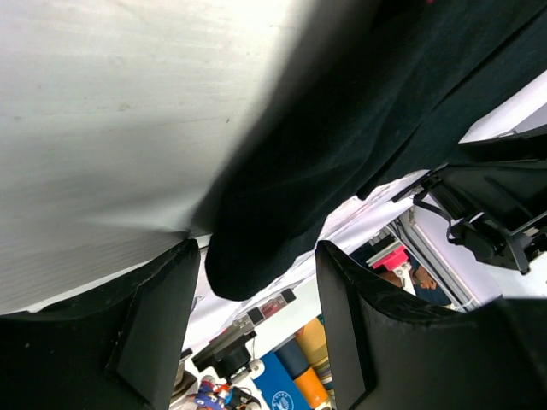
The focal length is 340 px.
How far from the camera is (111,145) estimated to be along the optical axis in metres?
0.073

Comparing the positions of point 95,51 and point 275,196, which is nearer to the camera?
point 95,51

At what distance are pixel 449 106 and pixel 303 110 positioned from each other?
0.127m

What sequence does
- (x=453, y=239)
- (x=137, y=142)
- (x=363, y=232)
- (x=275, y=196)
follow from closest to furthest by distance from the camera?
(x=137, y=142) → (x=275, y=196) → (x=453, y=239) → (x=363, y=232)

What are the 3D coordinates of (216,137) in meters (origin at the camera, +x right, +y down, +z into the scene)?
(-0.014, -0.020, 0.093)

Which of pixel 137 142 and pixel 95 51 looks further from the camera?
pixel 137 142

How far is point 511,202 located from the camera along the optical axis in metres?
0.288

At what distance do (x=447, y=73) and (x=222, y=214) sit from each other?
0.098 metres

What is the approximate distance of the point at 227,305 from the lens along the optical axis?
1.570ft

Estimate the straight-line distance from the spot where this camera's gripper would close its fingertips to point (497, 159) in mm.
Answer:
282

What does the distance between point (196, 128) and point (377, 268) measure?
5.842 feet

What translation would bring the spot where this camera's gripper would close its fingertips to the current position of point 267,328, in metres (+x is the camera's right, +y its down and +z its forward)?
(0.005, 0.906, 2.424)

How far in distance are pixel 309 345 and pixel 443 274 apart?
2243 millimetres

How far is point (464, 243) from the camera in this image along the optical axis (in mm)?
441

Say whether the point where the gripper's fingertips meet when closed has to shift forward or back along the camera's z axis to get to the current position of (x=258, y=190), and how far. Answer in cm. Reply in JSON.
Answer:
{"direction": "back", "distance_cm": 3.2}

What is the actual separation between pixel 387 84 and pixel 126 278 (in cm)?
8.9

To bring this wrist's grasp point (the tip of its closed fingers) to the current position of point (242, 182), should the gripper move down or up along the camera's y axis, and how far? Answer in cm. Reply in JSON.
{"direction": "up", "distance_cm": 2.6}

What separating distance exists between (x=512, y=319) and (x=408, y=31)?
6.7 centimetres

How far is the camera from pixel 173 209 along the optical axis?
0.115 m

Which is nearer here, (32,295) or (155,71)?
(155,71)

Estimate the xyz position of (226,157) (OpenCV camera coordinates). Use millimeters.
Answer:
(-13, -16, 106)

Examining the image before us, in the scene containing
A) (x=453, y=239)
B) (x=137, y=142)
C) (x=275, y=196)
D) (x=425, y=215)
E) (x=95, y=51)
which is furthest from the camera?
(x=425, y=215)

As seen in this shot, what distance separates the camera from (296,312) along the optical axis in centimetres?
274.1

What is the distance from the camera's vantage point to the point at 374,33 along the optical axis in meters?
0.080

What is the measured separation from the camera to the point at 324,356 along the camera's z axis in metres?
2.771

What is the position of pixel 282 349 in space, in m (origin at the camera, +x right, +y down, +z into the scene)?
(0.125, 1.147, 2.712)

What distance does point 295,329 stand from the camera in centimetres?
267.5
